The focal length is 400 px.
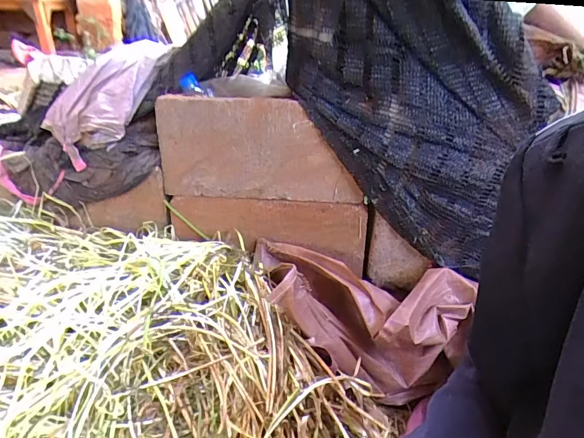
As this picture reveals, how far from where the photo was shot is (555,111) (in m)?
0.649

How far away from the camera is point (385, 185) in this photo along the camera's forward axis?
718 millimetres

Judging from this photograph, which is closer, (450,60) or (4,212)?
(450,60)

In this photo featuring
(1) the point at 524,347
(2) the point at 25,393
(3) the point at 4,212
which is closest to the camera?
(1) the point at 524,347

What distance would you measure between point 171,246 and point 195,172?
0.160 m

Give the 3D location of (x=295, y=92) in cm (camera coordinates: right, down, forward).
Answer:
(0.6, -22.5, 72.1)

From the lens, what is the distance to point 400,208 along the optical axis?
0.723 meters

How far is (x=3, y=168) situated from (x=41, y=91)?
0.170 m

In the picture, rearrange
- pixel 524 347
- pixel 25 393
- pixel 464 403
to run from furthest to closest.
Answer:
pixel 25 393 > pixel 464 403 > pixel 524 347

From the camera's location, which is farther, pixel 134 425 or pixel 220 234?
pixel 220 234

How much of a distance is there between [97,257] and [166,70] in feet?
1.230

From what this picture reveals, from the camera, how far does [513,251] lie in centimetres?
26.2

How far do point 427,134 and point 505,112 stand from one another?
122mm

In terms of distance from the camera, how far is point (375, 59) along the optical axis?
674 millimetres

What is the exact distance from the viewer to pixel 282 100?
723 mm

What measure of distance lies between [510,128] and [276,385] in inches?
21.30

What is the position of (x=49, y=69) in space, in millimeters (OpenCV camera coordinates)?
(-454, -281, 761)

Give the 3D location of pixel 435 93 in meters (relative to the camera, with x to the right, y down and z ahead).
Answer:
(0.233, -0.204, 0.656)

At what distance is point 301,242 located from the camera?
800mm

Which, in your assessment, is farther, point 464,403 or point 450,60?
point 450,60

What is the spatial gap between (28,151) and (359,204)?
2.150 ft

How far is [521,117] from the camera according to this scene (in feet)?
2.120

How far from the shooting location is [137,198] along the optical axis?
2.604ft
